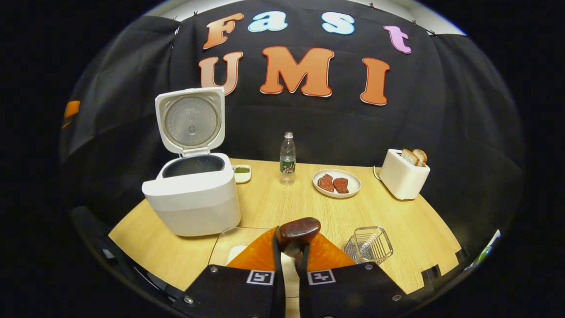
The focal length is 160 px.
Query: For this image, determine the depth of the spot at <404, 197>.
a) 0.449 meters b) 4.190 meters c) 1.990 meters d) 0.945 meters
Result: a
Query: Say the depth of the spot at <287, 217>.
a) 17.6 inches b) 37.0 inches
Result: a
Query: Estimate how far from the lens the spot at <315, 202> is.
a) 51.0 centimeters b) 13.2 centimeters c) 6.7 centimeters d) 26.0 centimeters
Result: a
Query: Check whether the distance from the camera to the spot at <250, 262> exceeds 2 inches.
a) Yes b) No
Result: a
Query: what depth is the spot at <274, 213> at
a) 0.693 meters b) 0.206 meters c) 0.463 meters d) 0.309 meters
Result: c
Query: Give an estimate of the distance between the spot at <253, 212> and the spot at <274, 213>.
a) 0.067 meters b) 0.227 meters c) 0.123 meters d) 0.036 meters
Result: a
